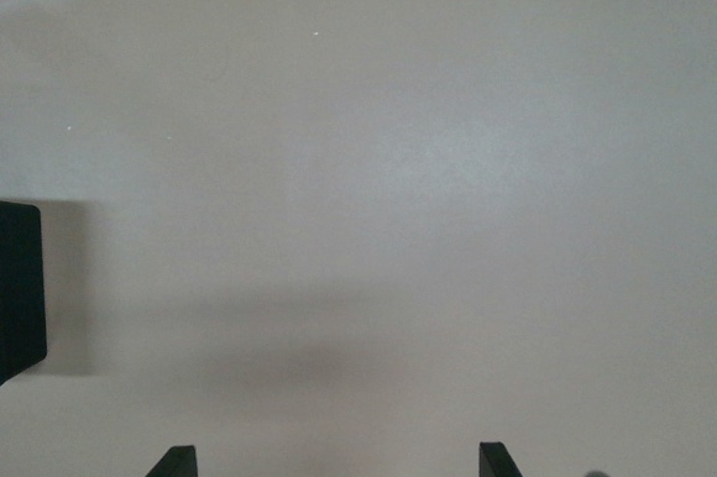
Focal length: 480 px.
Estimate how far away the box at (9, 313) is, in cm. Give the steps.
Real size ~ 22.0 cm
Edges: (9, 202), (9, 378)
Size in the image = 378 - 202 = 176 px
Distance from the camera = focal length * real size / size in the image = 480 * 22.0 / 176 = 60.0 cm
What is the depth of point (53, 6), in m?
0.619
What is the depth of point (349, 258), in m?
0.650
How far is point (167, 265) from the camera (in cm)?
65.8
